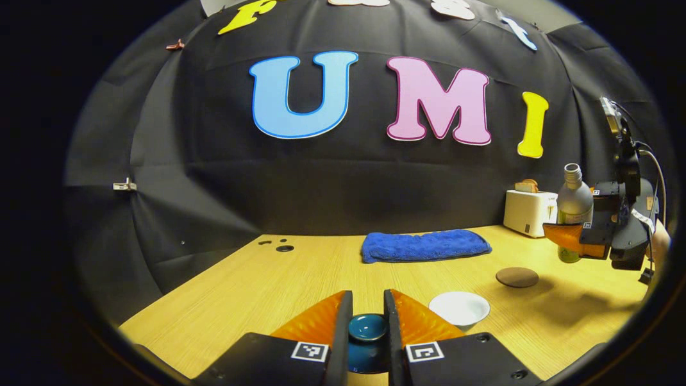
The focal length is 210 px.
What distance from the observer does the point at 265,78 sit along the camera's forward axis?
52.4 centimetres

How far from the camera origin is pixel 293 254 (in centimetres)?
57.0

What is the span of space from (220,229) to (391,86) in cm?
79.0

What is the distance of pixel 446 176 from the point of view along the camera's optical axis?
632 mm

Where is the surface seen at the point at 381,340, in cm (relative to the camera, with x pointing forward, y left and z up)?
(9.1, -1.9, -9.9)

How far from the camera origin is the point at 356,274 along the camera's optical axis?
1.426 ft

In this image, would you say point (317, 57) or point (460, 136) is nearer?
point (317, 57)

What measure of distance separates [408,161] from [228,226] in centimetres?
67.9

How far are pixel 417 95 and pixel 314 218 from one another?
0.566 m

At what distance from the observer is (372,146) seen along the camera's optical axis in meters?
0.612

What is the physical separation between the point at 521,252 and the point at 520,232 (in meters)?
0.219

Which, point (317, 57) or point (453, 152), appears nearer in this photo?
point (317, 57)

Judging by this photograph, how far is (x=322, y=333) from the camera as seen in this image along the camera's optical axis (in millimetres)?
80

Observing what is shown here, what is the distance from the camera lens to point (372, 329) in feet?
0.329

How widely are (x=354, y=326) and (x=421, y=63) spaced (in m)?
0.742

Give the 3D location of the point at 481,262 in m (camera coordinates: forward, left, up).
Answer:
(0.401, -0.336, -0.196)

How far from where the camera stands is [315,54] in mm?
515

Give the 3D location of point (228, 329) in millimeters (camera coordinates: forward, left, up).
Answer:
(200, 178, -217)

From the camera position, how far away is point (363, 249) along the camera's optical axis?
554 millimetres

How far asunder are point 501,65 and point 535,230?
735 millimetres
